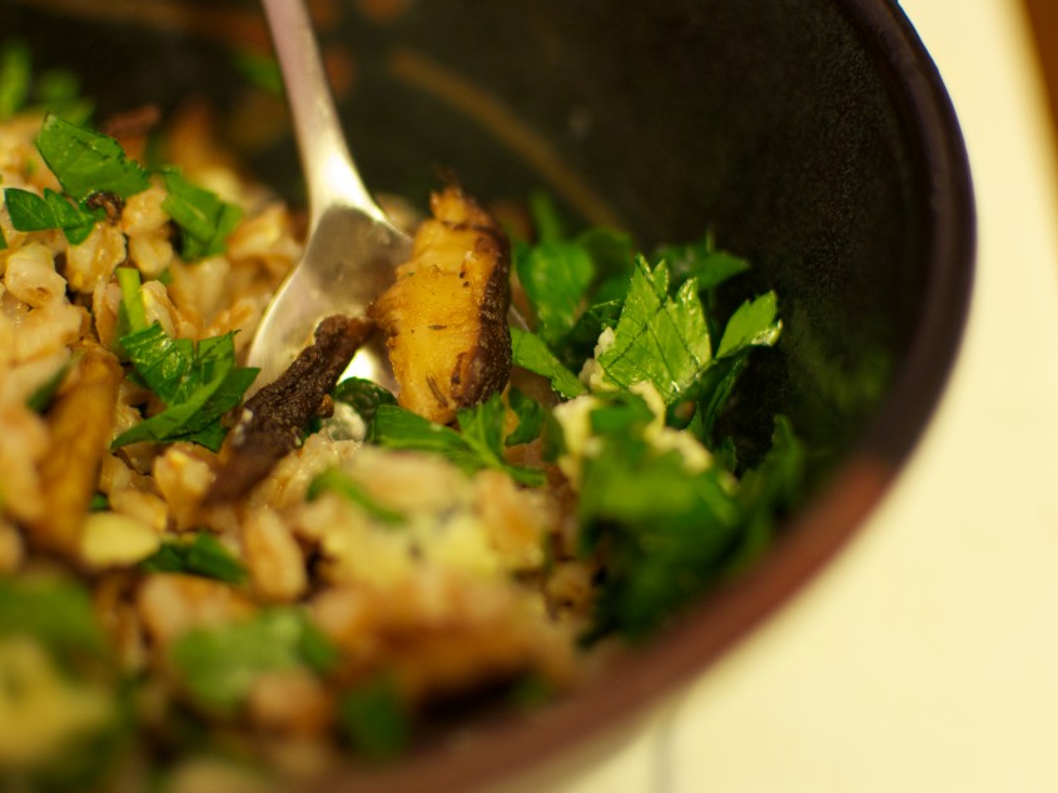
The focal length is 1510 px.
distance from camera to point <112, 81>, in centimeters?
24.7 centimeters

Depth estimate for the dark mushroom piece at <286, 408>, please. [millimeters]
189 millimeters

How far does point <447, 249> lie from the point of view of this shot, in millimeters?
203 millimeters

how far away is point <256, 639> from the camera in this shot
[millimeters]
150 millimeters

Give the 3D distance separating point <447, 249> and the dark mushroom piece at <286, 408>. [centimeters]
3.2 centimeters

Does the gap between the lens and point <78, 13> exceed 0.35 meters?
Nope

